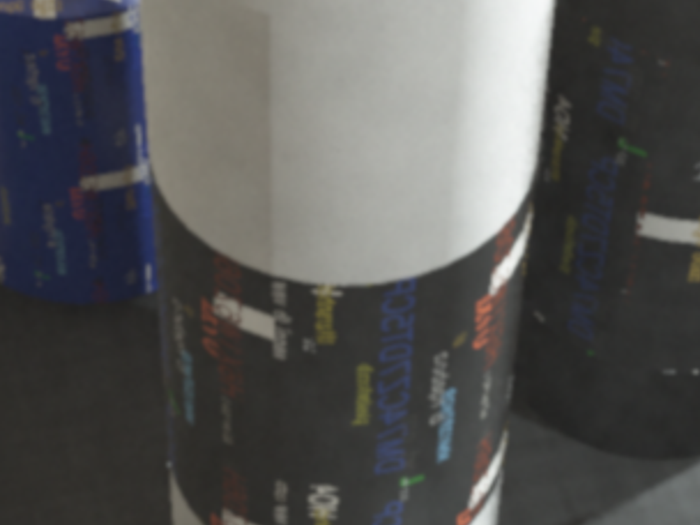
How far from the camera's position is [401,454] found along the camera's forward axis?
59.0 cm

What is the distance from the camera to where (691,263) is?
63.6 centimetres

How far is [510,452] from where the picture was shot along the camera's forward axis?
70.2 centimetres

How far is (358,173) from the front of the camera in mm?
512

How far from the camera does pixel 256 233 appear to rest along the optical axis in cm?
53.2

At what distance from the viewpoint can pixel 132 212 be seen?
0.701 meters

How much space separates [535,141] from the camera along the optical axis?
55.1 cm

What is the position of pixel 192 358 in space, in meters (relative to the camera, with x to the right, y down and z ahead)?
(-0.037, 0.022, 0.585)

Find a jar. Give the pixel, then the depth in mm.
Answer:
[35, 33], 644 mm

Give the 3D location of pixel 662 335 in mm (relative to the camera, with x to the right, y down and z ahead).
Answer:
(82, 19, 659)

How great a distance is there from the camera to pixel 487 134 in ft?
1.704
